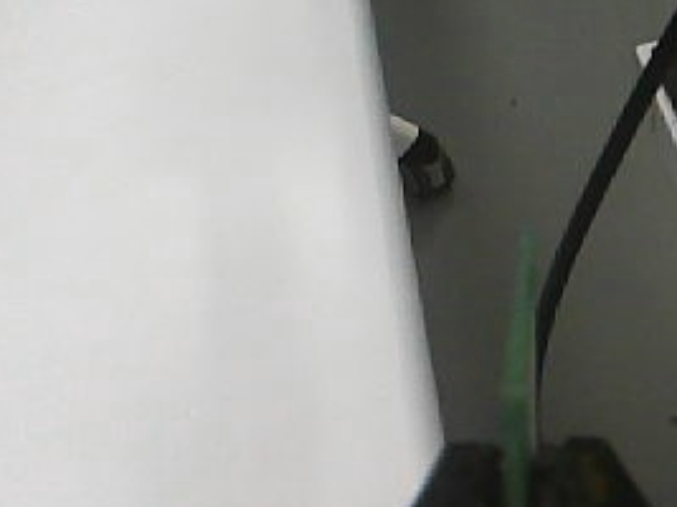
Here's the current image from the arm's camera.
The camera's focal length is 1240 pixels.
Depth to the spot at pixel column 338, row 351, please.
41.1 centimeters, roughly.
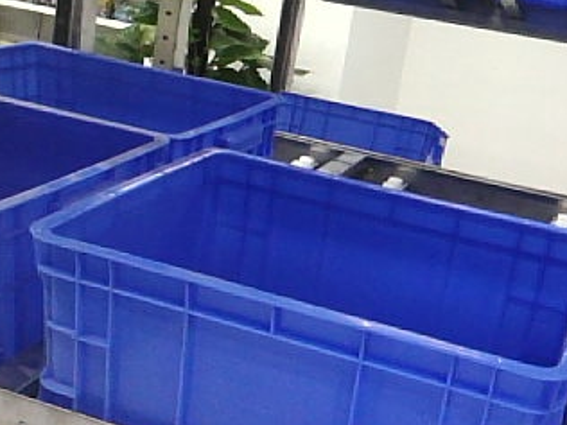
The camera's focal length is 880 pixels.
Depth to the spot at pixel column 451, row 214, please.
88.4 centimeters, roughly.
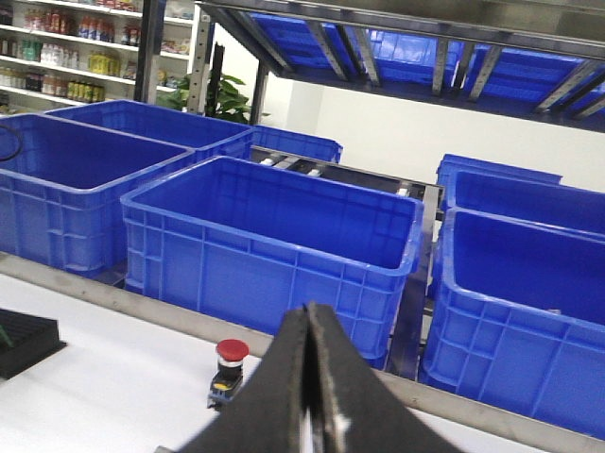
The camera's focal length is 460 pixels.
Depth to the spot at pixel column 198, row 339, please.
68.9 centimeters, roughly.
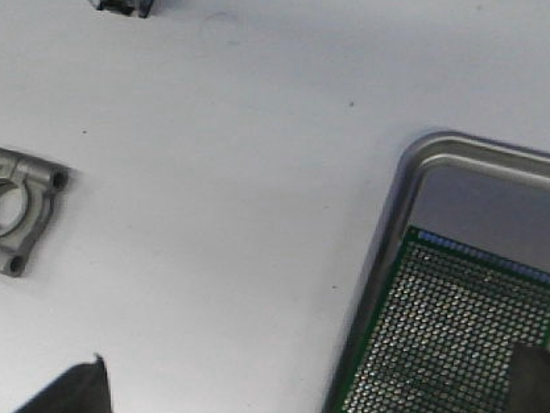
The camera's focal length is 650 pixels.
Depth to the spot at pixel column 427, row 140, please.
25.6 centimeters, roughly.
